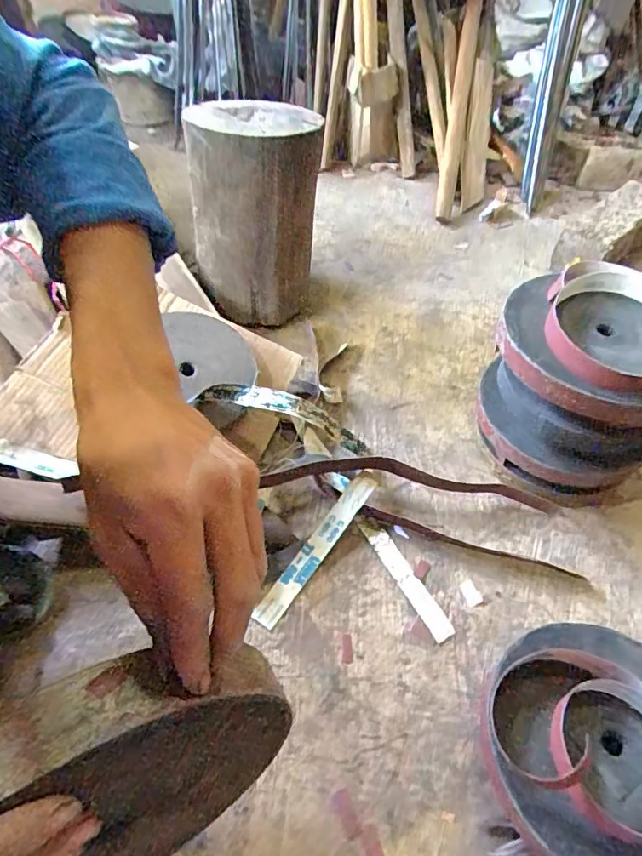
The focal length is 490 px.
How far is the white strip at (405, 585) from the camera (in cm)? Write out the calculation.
Endpoints: (360, 516), (446, 641)
Actual size ≈ 18.9 cm
Size in pixels = √((446 - 360)² + (641 - 516)²) = 152 px
Depth = focal length · actual size / size in pixels = 490 · 18.9 / 152 = 60.9 cm
